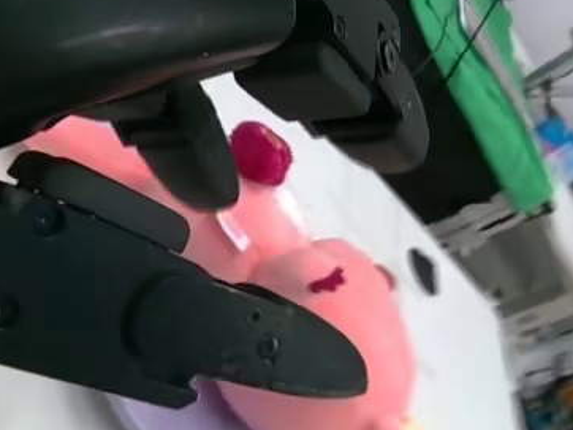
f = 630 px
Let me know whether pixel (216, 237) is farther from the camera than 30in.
No
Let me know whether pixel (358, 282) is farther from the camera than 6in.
Yes
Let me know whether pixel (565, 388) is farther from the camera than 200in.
No
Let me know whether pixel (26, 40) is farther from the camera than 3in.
No
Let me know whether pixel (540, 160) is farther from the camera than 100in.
No
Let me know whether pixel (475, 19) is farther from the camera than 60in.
No
